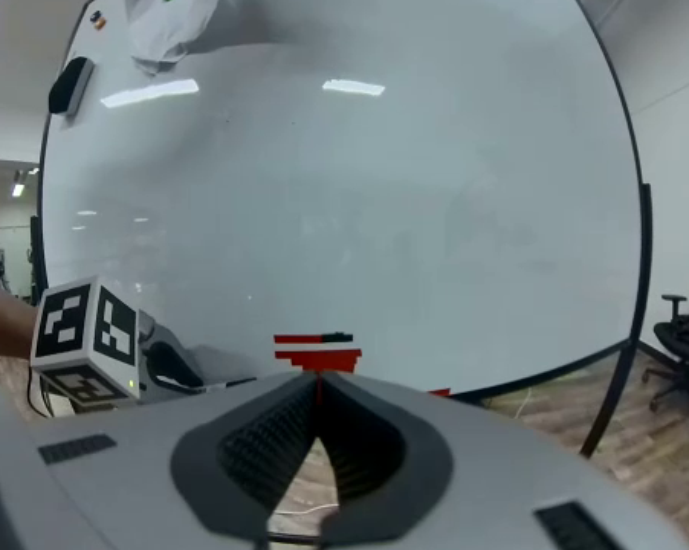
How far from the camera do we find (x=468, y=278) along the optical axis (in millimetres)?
264

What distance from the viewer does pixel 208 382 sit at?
0.904ft

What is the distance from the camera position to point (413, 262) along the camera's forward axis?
0.849 feet

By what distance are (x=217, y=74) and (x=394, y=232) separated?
1.015ft

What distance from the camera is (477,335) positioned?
0.275m

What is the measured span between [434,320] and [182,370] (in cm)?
31.4

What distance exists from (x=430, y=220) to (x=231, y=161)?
0.794ft

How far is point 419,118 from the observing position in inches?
9.15

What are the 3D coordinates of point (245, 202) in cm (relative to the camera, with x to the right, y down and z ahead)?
(-11.4, -8.3, 24.0)

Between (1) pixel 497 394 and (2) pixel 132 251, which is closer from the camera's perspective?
(2) pixel 132 251

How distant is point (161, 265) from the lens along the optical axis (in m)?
0.248

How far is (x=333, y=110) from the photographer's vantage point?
0.227 m

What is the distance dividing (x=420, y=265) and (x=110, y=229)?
1.421 feet

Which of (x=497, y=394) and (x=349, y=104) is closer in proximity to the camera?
(x=349, y=104)

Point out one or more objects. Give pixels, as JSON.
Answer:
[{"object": "eraser", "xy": [67, 87]}]

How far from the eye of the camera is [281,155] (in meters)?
0.234

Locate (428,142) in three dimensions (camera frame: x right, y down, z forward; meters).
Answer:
(0.101, -0.151, 0.238)
